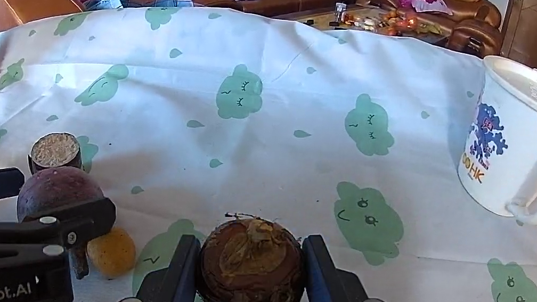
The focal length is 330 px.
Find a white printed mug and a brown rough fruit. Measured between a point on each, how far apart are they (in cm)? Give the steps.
White printed mug: at (517, 138), depth ≈ 15.9 cm
Brown rough fruit: at (252, 275), depth ≈ 9.9 cm
Difference in the image plane ≈ 18.0 cm
Depth difference = 15.9 − 9.9 = 6.0 cm
Distance = √(difference in the image plane² + depth difference²) = √(18.0² + 6.0²) = 19.0 cm
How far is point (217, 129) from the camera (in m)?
0.26
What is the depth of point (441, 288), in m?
0.15
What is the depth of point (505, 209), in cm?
18.7
